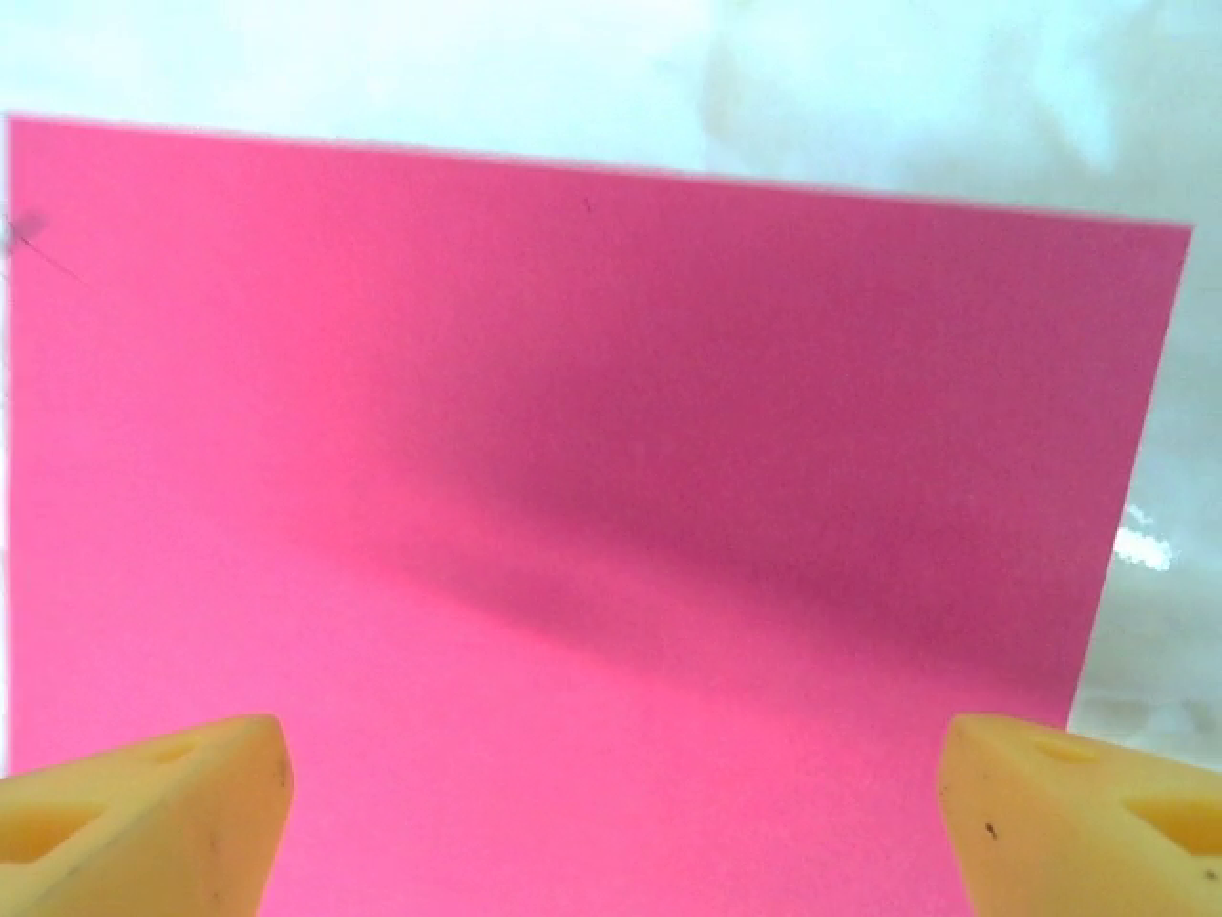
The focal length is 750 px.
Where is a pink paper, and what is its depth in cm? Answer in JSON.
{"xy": [613, 511], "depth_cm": 11.9}
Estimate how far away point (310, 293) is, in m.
0.123
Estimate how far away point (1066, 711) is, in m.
0.110
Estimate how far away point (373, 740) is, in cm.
13.3
